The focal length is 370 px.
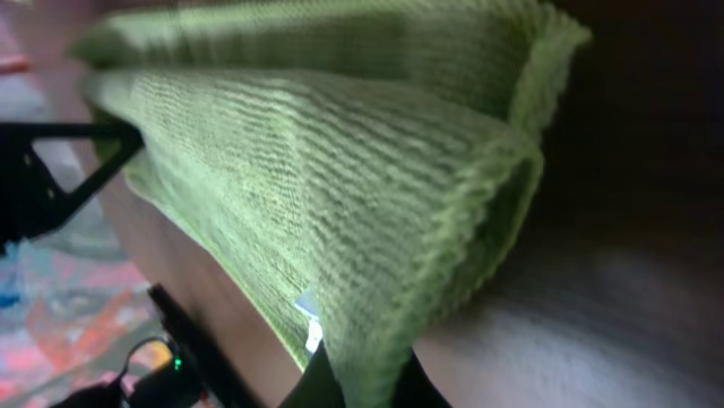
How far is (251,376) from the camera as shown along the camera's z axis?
1.116ft

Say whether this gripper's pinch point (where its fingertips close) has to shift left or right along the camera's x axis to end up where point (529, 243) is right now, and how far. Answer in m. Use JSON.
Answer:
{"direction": "right", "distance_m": 0.034}

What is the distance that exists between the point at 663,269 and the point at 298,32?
97 millimetres

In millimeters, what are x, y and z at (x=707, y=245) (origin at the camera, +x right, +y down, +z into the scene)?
(49, 6, 52)

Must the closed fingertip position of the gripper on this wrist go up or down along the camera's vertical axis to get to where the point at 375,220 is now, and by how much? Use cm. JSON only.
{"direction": "up", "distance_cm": 3.1}

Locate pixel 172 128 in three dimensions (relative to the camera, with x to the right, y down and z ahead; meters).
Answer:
(-0.089, -0.035, 0.174)

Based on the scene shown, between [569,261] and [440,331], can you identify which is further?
[440,331]

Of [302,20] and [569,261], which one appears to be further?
[302,20]

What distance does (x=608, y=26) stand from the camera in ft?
0.162

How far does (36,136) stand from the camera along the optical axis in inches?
7.91

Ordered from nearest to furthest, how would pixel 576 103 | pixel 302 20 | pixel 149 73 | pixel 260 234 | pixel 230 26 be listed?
pixel 576 103 → pixel 302 20 → pixel 230 26 → pixel 260 234 → pixel 149 73

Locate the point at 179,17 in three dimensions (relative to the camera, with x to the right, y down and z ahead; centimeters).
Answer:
(-7.5, -7.7, 15.3)

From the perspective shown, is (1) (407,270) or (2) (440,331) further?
(2) (440,331)

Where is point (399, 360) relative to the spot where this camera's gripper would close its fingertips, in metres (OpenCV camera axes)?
(0.007, -0.007, -0.030)

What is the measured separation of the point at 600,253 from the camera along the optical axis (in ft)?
0.206

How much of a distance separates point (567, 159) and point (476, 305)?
44mm

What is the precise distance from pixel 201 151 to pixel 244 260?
0.058m

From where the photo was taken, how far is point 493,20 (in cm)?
6.1

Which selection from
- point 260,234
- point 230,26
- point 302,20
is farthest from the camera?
point 260,234

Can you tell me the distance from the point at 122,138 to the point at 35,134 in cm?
4.3

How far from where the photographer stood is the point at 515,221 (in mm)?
68

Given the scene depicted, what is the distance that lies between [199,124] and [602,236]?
14.2 cm

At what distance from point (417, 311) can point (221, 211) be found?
5.48 inches

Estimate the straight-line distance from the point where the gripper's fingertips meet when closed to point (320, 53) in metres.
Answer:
0.075

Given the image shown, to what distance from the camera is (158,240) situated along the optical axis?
1.362 ft

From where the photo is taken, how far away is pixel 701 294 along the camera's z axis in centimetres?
5.4

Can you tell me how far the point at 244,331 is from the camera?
0.952 feet
